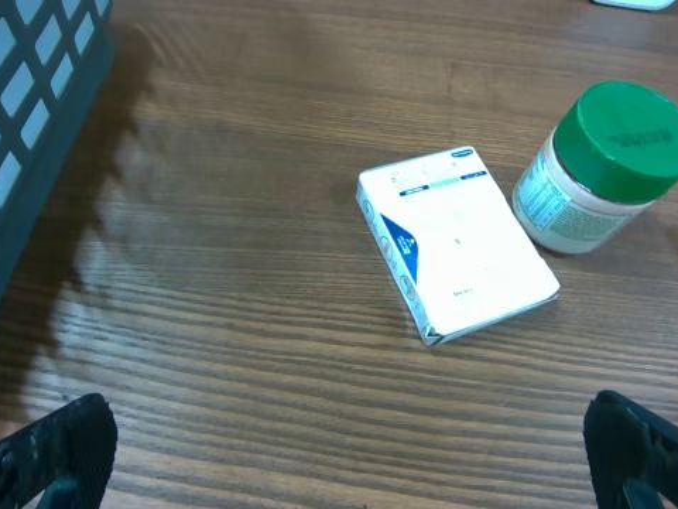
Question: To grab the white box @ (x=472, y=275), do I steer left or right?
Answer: Right.

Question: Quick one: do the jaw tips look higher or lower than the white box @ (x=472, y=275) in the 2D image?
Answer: Lower.

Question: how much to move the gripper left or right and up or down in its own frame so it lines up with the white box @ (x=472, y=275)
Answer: Right: 6.7 cm / down: 4.9 cm.

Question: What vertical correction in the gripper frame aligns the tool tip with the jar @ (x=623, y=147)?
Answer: Up: 2.1 cm.

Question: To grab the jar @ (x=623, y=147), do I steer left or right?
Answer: Right.

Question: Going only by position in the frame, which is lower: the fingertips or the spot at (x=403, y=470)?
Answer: The spot at (x=403, y=470).

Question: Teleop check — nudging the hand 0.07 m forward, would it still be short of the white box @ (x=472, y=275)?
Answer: Yes.

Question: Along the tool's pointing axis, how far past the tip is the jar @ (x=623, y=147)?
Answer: 15.7 cm.

